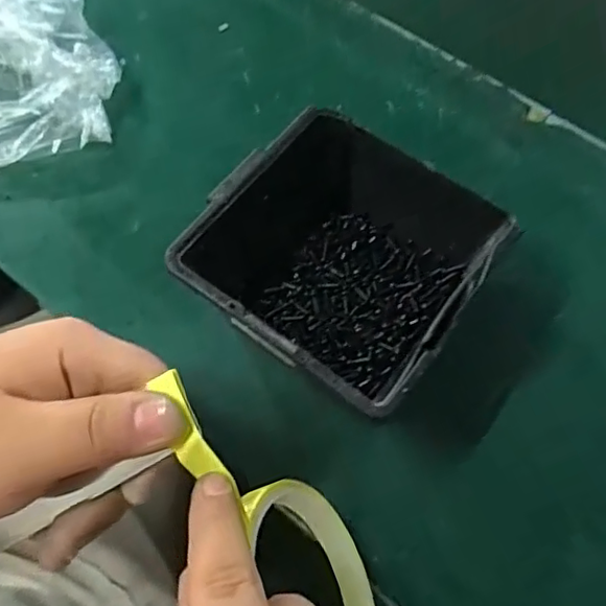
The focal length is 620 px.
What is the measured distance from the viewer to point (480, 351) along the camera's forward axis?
1.011 ft

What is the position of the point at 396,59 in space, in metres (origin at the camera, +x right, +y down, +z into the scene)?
(0.061, -0.158, 0.402)

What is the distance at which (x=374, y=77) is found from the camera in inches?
15.67

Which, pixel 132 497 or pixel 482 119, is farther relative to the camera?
pixel 482 119

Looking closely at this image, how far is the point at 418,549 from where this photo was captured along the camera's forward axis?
279 millimetres

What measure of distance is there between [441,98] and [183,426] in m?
0.280

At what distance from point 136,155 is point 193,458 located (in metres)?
0.223

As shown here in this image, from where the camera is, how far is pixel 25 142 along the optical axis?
35.6cm

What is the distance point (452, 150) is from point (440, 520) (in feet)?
0.699

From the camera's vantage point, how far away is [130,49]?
405 mm

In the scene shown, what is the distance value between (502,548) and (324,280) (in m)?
0.152

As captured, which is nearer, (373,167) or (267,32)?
(373,167)

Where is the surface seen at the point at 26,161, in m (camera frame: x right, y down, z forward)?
(-0.161, -0.082, 0.360)

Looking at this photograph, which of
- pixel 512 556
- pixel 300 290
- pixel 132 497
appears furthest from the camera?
pixel 300 290

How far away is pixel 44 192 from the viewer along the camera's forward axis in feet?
1.166

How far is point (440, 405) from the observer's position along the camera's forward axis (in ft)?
0.990

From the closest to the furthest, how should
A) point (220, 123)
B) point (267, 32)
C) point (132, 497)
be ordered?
point (132, 497), point (220, 123), point (267, 32)

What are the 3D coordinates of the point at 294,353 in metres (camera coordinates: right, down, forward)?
(-0.004, 0.020, 0.247)

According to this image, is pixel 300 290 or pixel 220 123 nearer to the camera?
pixel 300 290

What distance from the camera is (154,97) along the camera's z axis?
39.4 cm

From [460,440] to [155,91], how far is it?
281 millimetres

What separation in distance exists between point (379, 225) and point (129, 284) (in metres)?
0.136

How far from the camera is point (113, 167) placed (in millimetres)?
363
